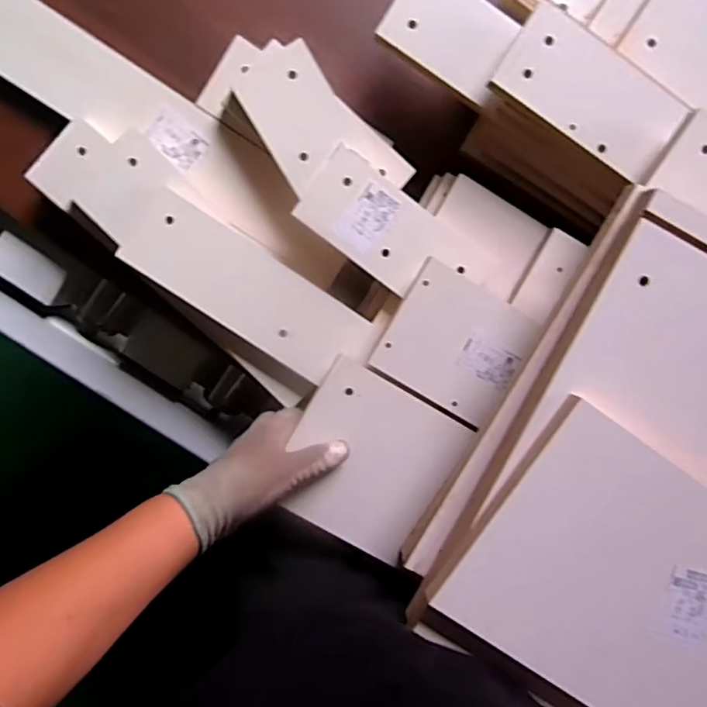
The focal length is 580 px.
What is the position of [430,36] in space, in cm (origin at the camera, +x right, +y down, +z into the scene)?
(7.0, -28.6, 52.7)

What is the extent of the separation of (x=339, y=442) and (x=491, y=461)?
13.4 centimetres

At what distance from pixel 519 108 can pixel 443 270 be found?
0.158 m

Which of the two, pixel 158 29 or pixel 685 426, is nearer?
pixel 685 426

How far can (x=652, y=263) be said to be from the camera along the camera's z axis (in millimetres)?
414

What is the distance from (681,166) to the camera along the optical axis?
19.39 inches

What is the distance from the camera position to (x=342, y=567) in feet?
1.777

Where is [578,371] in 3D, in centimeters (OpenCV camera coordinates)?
(16.4, 1.3, 42.5)

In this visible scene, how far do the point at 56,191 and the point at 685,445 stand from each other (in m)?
0.587

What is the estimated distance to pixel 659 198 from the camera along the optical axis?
0.410m

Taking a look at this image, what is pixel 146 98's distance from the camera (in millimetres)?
570

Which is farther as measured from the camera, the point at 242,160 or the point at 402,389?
the point at 242,160

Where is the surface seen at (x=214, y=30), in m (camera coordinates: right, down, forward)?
(-0.135, -0.313, 0.567)

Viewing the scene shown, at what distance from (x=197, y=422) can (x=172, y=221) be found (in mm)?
264

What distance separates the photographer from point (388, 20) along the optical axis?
1.718 ft

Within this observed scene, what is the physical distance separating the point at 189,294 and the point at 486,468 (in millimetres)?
306

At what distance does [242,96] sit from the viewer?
0.544 m

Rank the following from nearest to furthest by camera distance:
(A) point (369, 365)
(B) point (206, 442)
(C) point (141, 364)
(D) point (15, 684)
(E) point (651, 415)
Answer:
(D) point (15, 684) → (E) point (651, 415) → (A) point (369, 365) → (C) point (141, 364) → (B) point (206, 442)

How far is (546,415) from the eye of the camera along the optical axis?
0.425 metres

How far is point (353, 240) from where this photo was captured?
1.777 feet

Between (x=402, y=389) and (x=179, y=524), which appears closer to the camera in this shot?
(x=179, y=524)

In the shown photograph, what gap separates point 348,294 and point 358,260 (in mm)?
59

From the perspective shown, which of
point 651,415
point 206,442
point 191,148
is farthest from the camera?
point 206,442
